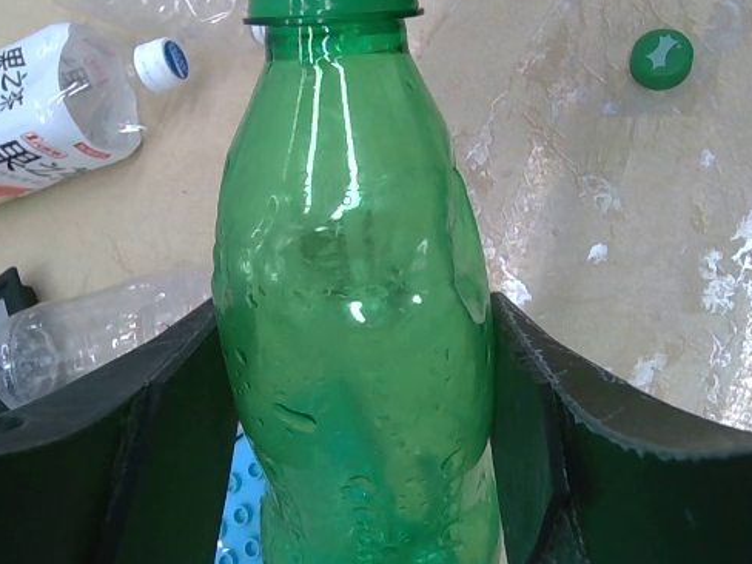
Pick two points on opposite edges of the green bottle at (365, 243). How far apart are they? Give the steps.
Physical size ~ 4.9 cm
Edge pixels: (216, 263), (477, 229)
Size in the image = sqrt((477 - 216)**2 + (263 - 229)**2) = 263 px
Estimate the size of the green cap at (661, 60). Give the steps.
Physical size ~ 2.9 cm
Edge pixels: (631, 60), (692, 60)
Size in the image = 692 - 631 = 61 px
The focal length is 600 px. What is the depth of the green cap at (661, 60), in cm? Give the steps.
Distance from the camera = focal length * physical size / size in the image = 600 * 2.9 / 61 = 28.5 cm
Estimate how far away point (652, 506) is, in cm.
5.0
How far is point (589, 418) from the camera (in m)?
0.07
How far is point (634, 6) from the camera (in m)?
0.32
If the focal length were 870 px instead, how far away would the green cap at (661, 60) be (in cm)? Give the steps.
Distance from the camera = focal length * physical size / size in the image = 870 * 2.9 / 61 = 41.4 cm
